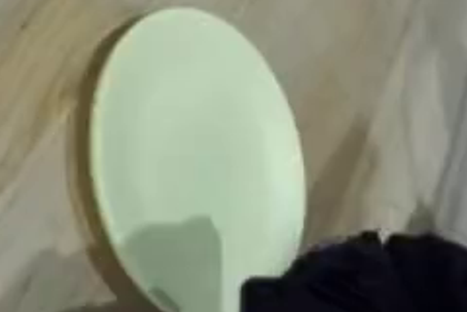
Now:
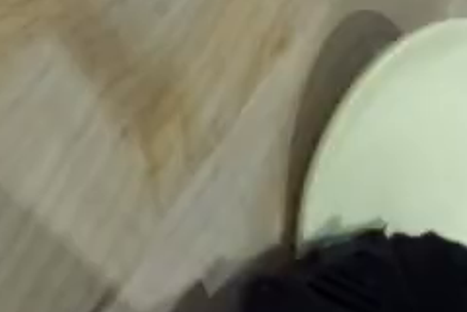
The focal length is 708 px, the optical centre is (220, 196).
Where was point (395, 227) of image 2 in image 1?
[193, 220]
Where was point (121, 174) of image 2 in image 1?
out of view
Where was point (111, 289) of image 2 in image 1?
out of view
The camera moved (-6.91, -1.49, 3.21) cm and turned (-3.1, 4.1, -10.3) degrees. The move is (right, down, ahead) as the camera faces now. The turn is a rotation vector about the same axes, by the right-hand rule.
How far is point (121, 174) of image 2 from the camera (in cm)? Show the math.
Same point in image 1: out of view, so can't triangulate
Depth: about 13.4 cm
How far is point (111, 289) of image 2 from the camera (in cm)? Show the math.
Same point in image 1: out of view, so can't triangulate
Depth: about 13.4 cm
